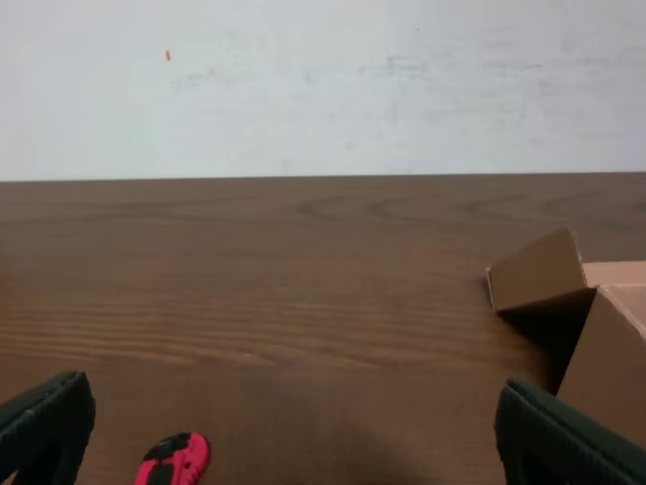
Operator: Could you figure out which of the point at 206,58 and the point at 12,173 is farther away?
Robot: point at 12,173
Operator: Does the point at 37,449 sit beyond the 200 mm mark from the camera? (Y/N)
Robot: N
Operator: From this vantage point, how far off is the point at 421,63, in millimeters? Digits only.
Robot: 534
